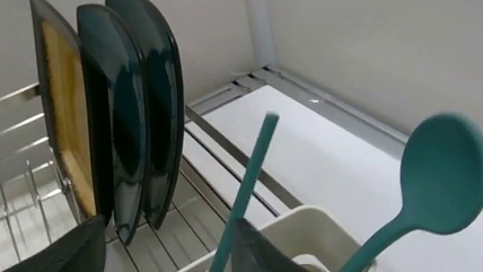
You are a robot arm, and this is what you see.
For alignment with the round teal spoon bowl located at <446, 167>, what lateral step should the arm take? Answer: Right: 9.8 cm
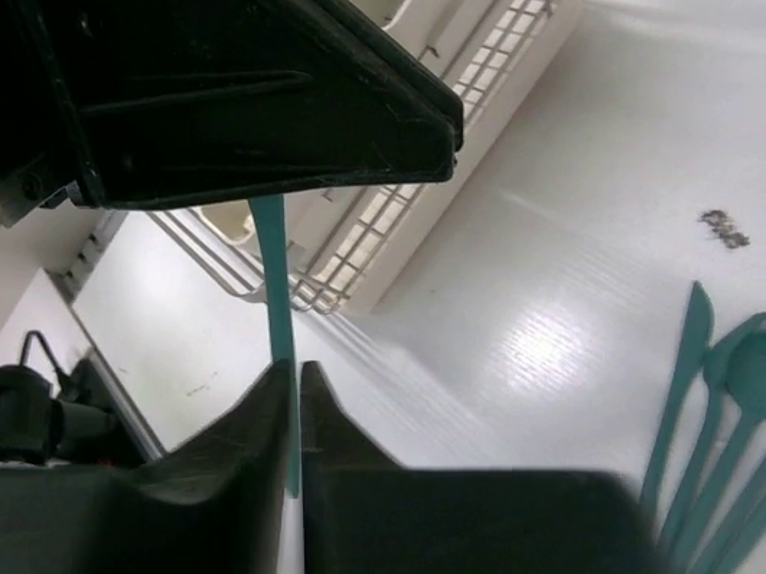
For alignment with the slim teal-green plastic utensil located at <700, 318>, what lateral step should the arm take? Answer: Right: 22.2 cm
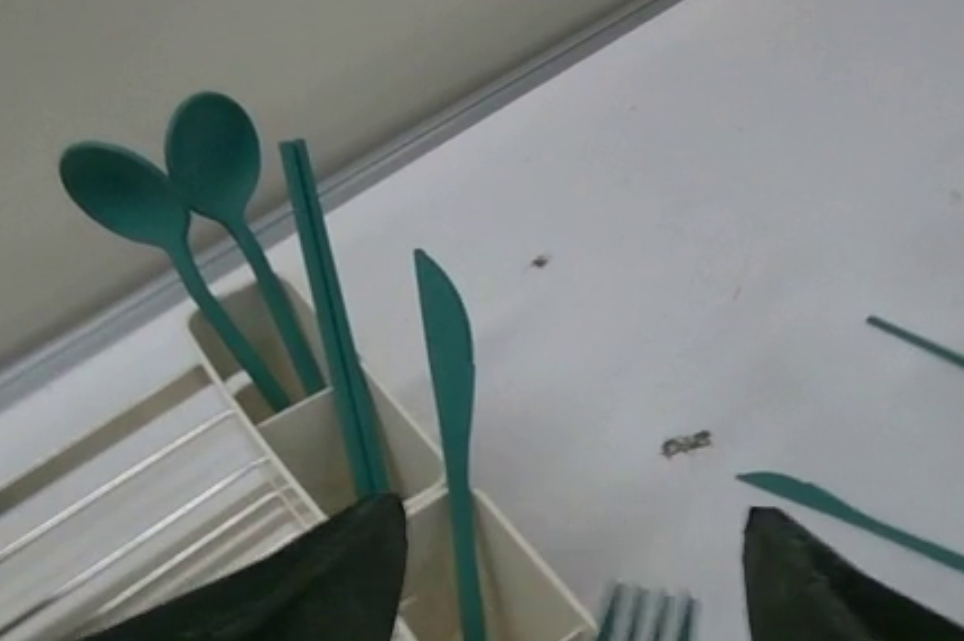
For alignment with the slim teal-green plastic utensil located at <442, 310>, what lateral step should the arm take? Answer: Left: 4.3 cm
